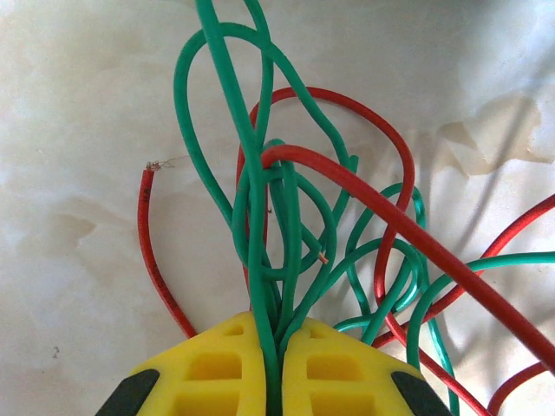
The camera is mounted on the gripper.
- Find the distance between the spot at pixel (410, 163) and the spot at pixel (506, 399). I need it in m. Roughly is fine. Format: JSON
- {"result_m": 0.10}
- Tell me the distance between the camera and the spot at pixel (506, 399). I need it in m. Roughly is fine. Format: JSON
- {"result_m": 0.13}
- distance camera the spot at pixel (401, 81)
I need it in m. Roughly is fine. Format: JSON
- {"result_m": 0.12}
